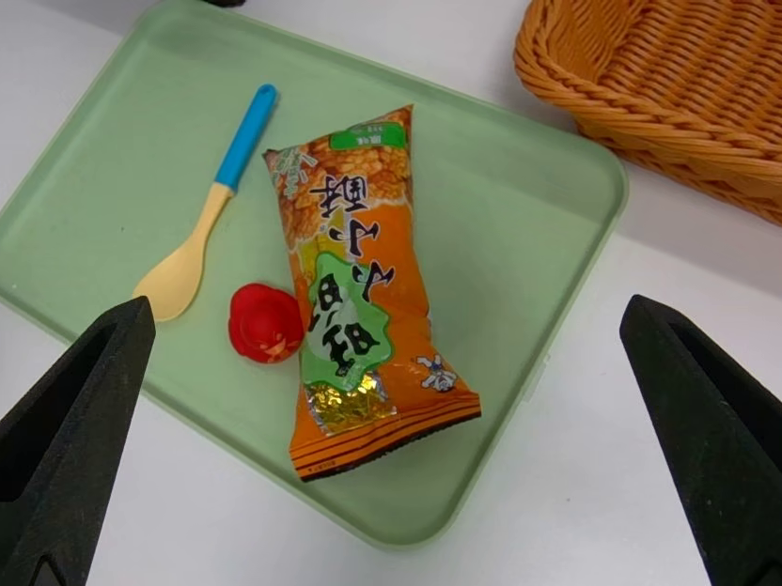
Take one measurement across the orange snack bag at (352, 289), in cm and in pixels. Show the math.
Physical size: about 18.6 cm
Edges: (317, 139), (390, 450)
Apparent size = sqrt((390 - 317)^2 + (450 - 139)^2) = 319 px
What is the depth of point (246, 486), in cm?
36.1
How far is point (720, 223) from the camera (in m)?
0.347
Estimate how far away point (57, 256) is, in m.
0.437
